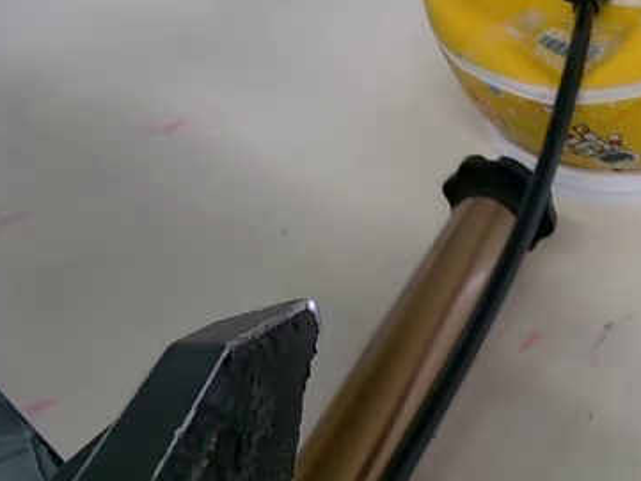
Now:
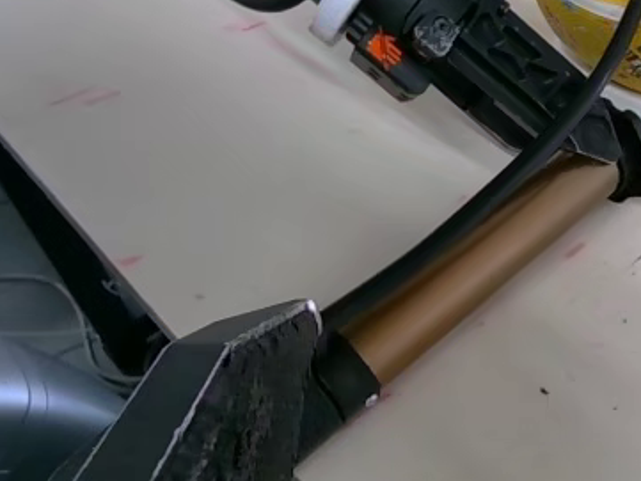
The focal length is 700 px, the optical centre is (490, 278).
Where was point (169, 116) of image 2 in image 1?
[82, 236]
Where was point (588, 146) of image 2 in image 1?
moved
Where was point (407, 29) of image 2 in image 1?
moved
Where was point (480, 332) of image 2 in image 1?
[433, 453]
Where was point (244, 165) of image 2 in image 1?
[165, 285]
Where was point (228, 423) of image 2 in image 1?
on the gripper
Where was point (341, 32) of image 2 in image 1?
moved
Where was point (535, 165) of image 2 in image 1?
moved
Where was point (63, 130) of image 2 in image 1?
out of view
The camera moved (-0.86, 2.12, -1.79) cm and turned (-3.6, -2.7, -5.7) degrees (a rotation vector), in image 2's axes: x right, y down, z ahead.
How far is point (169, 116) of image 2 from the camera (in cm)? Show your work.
Match in image 1: (82, 236)
Lens distortion: small
With the camera's turn undone = (82, 236) rotated by (3.6, 2.7, 5.7) degrees = (130, 155)
Shift in x = 130 - 169 = -39 px
Pixels from centre = 130 - 490 = -360 px
Depth = (focal length × move right - pixels from centre × move ahead) / shift = (700 × (-0.86) - (-360) × (-1.79)) / (-39) = (-602 - 644.4) / (-39) = -1246.4 / (-39) = 32.0 cm
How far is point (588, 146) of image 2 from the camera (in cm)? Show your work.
Match in image 1: it moved, so can't triangulate
Depth by eye ≈ 25.1 cm
